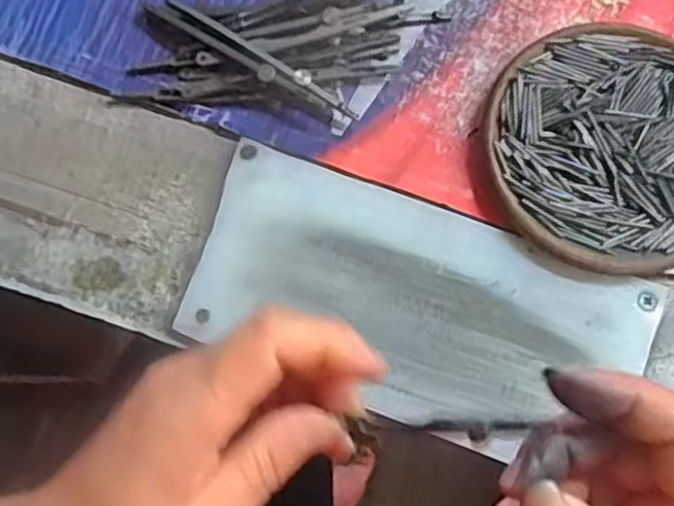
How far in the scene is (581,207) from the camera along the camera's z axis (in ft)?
1.06

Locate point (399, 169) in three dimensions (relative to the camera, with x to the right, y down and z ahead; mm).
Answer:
(29, -38, 341)

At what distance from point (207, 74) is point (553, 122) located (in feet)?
0.52

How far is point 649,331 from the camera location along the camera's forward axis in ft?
1.04

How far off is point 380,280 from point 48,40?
0.648ft

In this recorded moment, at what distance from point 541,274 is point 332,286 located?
92 mm

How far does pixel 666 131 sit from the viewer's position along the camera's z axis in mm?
329

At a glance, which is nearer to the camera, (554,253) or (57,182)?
(554,253)

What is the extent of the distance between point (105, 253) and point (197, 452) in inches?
5.56

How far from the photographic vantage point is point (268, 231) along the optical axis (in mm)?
333

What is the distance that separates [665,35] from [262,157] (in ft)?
0.64

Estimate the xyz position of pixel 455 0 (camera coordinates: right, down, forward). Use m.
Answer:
(0.057, -0.122, 0.358)

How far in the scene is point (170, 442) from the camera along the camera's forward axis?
0.750 ft

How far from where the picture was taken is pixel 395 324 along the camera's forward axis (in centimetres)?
32.5

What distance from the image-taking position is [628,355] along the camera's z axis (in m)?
0.31

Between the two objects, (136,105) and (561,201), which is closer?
(561,201)

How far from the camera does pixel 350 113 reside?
0.35 m

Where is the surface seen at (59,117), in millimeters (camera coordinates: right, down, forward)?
(-132, -64, 361)

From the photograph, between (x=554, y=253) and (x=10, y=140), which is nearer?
(x=554, y=253)

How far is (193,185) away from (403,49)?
0.386 feet

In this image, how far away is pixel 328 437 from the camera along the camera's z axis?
26.4 cm
